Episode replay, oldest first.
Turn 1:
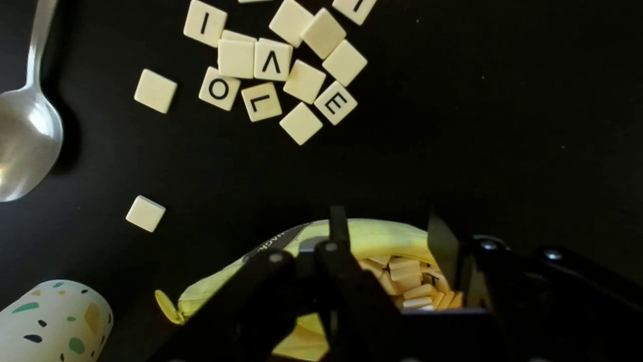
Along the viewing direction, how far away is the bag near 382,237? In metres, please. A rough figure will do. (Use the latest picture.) 0.21 m.
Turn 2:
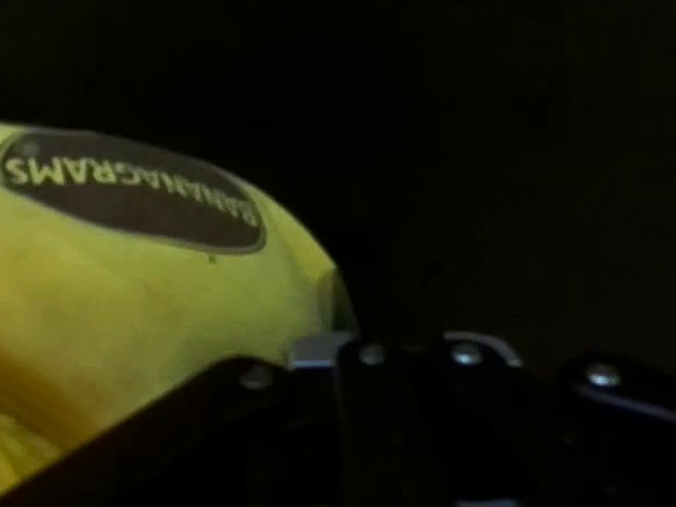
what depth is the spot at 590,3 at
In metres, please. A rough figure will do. 0.16 m.
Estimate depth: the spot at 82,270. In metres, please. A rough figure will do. 0.13 m.
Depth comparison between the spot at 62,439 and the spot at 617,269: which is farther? The spot at 617,269.
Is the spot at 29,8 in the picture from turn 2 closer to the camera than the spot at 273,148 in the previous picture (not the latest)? Yes.
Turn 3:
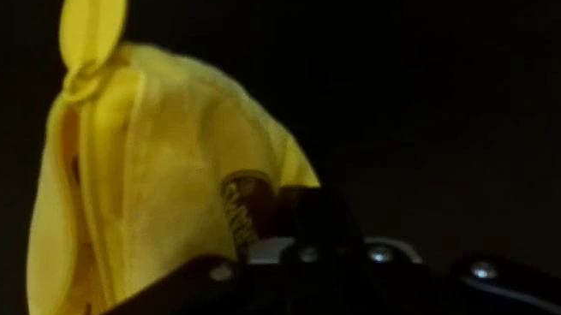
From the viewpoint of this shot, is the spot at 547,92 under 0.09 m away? No.
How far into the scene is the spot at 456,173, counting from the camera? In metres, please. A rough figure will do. 0.19 m.
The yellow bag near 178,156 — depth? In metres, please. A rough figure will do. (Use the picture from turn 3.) 0.13 m.
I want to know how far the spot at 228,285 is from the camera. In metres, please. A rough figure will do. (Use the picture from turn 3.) 0.12 m.
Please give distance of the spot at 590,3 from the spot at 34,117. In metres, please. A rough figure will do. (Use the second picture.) 0.11 m.
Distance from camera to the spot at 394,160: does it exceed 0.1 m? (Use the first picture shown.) Yes.
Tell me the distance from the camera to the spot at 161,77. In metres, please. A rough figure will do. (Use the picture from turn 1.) 0.20 m.
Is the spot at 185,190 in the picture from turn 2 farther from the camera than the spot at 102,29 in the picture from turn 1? No.
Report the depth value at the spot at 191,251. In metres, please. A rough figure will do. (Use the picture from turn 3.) 0.14 m.
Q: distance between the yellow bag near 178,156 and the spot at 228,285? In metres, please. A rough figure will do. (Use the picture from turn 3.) 0.03 m.
